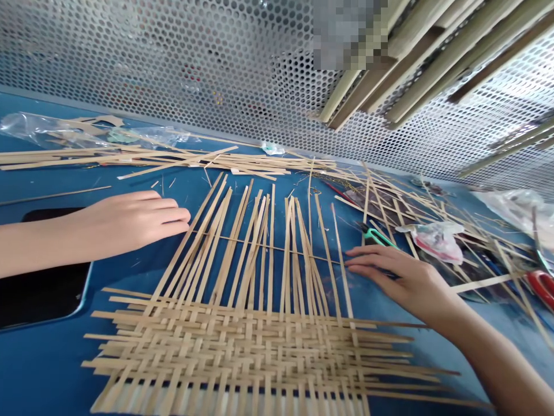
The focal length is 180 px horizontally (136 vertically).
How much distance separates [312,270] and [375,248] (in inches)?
3.70

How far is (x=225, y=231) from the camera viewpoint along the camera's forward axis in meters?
0.244

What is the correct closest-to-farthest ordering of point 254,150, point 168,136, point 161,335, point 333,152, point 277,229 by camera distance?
point 161,335 < point 277,229 < point 168,136 < point 254,150 < point 333,152

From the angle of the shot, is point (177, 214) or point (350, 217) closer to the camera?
point (177, 214)

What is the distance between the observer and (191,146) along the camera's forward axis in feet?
1.186

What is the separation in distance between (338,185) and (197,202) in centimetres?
30.6

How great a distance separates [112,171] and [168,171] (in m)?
0.082

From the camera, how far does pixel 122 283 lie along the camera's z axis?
0.522 ft

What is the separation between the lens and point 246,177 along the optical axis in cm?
34.5

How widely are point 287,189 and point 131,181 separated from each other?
26.8cm

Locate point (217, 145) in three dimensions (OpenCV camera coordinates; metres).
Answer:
(-0.139, -0.192, 0.403)

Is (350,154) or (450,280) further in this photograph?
(350,154)

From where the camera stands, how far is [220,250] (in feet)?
0.727

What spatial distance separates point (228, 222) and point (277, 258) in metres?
0.094

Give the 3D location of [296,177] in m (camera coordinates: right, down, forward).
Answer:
(0.039, -0.086, 0.401)

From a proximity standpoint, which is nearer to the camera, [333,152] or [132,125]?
[132,125]

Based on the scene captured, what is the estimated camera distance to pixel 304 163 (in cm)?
44.8

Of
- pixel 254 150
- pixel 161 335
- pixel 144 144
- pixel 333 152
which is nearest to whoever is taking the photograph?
pixel 161 335

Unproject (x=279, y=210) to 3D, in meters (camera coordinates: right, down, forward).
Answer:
(0.002, 0.007, 0.310)

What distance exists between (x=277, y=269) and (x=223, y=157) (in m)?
0.289

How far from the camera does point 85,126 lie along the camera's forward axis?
292 millimetres

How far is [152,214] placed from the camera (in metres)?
0.155

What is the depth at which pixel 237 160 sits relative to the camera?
14.34 inches
